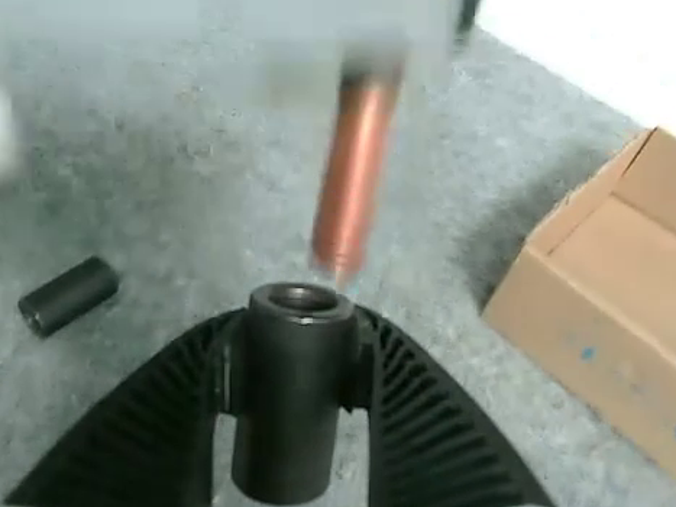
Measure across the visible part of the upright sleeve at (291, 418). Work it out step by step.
True size ≈ 4.1 cm
Edge pixels: (291, 283), (291, 504)
Size in the image = 504 − 283 = 221 px
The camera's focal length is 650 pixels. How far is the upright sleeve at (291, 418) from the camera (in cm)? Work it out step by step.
Distance = focal length × true size ÷ size in the image = 650 × 4.1 ÷ 221 = 12.1 cm
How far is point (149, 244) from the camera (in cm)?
28.9
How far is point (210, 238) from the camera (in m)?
0.298
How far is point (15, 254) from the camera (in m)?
0.270
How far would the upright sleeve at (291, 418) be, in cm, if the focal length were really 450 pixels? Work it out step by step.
Distance = focal length × true size ÷ size in the image = 450 × 4.1 ÷ 221 = 8.3 cm
